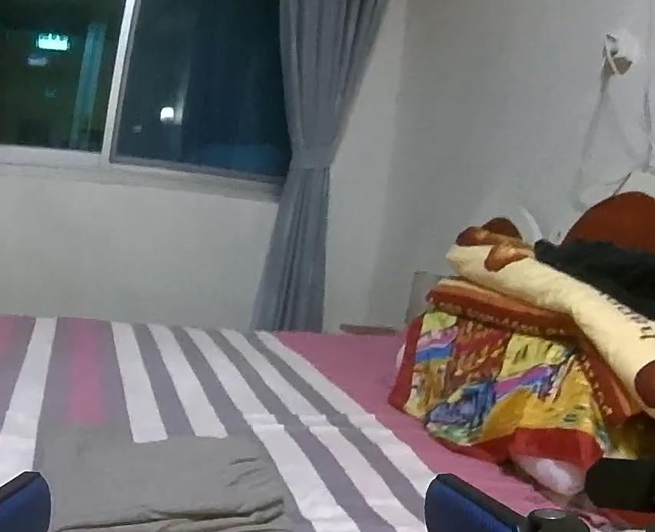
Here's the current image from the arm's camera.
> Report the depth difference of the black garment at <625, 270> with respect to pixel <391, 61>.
-161 centimeters
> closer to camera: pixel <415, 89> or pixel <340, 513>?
Pixel <340, 513>
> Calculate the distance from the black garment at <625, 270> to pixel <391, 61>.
190 centimeters
